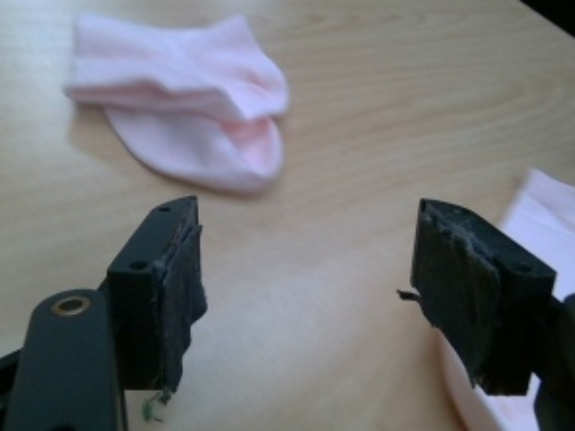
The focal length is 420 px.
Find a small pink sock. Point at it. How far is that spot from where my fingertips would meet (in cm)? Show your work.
Where the fingertips would meet: at (302, 251), depth ≈ 11.4 cm
Small pink sock: at (187, 86), depth ≈ 15.9 cm
Forward = object depth - fingertip depth = 15.9 - 11.4 = 4.5 cm
Right of the fingertips ≈ -3.9 cm
Down from the fingertips ≈ -5.9 cm
Total distance = √(forward² + right² + down²) = √(4.5² + (-3.9)² + (-5.9)²) = 8.4 cm
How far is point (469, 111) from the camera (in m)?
0.272
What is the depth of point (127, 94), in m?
0.165
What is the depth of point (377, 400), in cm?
13.2
